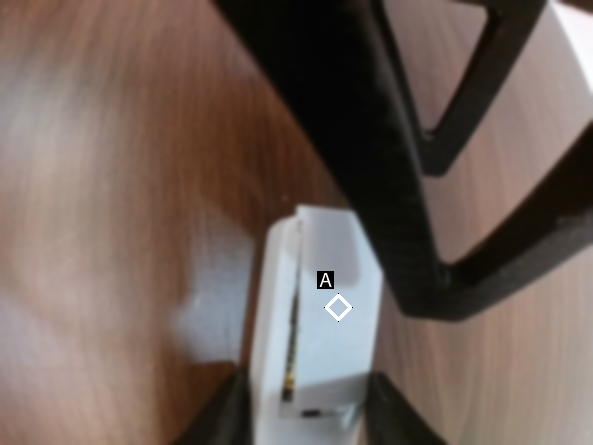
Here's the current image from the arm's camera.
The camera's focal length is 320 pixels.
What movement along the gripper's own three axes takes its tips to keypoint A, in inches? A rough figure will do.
Right: 0 inches, up: 1 inch, forward: 0 inches
